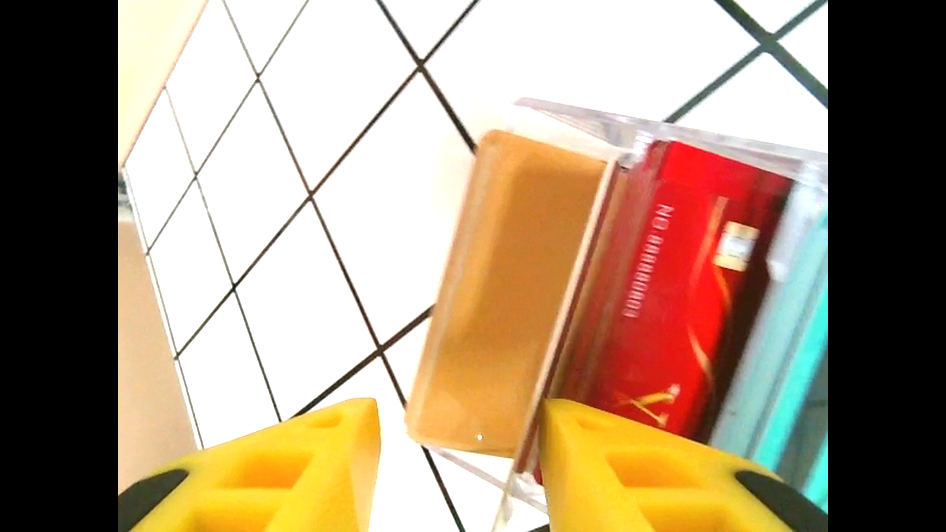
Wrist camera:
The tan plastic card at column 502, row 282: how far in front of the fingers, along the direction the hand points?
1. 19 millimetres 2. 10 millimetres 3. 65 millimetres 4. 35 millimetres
4
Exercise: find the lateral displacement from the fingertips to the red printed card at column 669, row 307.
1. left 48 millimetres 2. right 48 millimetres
2
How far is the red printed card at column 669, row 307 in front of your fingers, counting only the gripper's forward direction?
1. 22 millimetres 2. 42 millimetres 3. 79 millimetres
1
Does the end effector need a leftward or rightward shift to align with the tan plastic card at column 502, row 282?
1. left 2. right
2
